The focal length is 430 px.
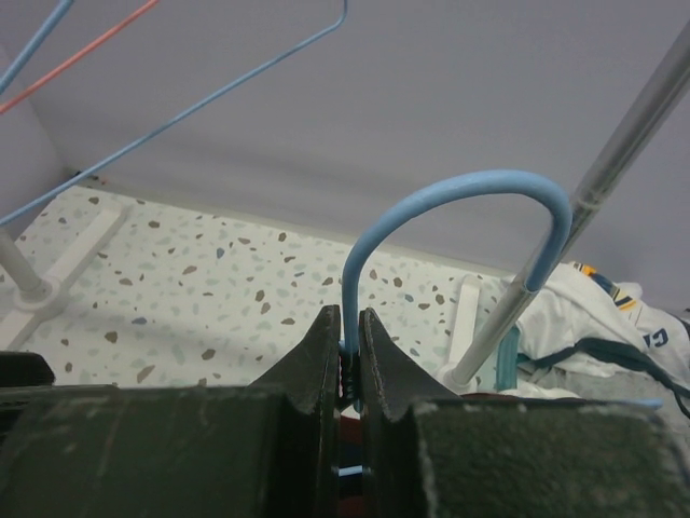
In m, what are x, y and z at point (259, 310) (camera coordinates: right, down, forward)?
(-0.137, 0.065, 0.615)

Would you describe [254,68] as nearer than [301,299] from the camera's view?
Yes

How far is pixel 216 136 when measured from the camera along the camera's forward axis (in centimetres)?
64.2

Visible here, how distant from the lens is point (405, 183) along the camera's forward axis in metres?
0.648

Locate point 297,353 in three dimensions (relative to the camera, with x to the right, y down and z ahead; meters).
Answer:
(-0.013, 0.020, 0.099)

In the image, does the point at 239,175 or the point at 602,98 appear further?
the point at 239,175

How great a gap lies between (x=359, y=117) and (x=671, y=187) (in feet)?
1.427

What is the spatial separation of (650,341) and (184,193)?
2.437 feet

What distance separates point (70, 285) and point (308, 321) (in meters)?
0.342

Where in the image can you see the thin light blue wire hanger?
(474, 179)

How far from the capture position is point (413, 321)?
637mm

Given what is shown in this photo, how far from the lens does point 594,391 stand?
55.3 centimetres

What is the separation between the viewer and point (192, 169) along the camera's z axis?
70.2 cm

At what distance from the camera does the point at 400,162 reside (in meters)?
0.619

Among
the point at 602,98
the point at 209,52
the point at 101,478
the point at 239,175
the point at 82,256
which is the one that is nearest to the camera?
the point at 101,478

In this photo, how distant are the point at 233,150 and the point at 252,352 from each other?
0.311m

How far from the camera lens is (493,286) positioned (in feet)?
2.284

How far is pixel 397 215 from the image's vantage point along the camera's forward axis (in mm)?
104
